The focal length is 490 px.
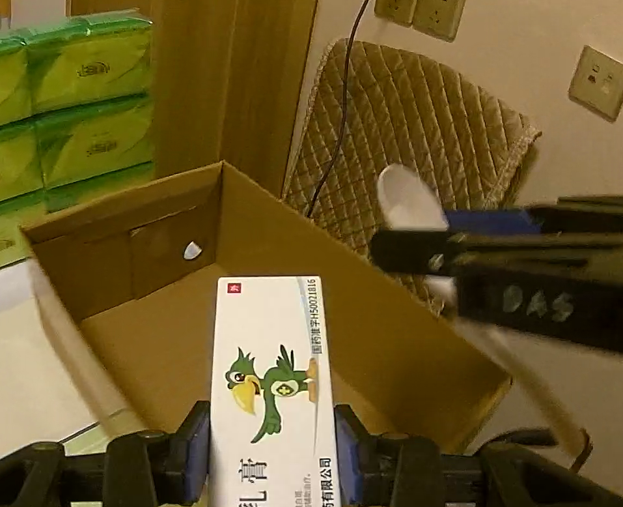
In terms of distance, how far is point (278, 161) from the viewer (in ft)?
3.517

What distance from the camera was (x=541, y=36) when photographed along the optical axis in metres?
0.628

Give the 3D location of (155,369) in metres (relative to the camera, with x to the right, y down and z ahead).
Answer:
(-0.140, 0.103, 0.411)

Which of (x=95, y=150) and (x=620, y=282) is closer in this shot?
(x=620, y=282)

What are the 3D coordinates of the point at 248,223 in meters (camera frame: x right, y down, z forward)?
(-0.061, -0.030, 0.470)

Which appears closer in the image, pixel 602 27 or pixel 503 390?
pixel 503 390

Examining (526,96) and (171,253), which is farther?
(526,96)

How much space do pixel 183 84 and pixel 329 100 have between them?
26.3 cm

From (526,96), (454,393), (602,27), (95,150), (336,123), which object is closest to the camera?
(454,393)

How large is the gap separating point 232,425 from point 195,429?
0.67 inches

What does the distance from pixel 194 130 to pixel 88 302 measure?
19.67 inches

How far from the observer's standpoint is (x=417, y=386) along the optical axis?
0.376m

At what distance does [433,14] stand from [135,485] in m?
0.832

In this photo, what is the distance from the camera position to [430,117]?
750 millimetres

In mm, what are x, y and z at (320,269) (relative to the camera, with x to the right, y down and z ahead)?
(8, 13, 417)

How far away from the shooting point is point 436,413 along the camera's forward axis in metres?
0.368

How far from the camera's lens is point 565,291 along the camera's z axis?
0.355 ft

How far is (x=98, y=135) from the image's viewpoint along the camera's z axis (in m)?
0.467

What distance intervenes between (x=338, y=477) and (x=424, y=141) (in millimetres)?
712

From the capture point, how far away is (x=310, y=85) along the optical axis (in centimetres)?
96.9

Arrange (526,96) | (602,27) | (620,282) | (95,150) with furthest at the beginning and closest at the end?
1. (526,96)
2. (602,27)
3. (95,150)
4. (620,282)

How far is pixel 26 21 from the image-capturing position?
688 mm
